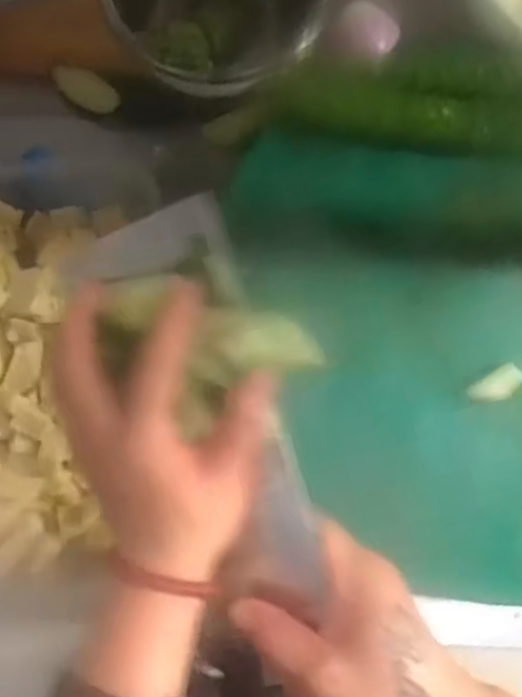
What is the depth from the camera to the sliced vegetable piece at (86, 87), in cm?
56.9
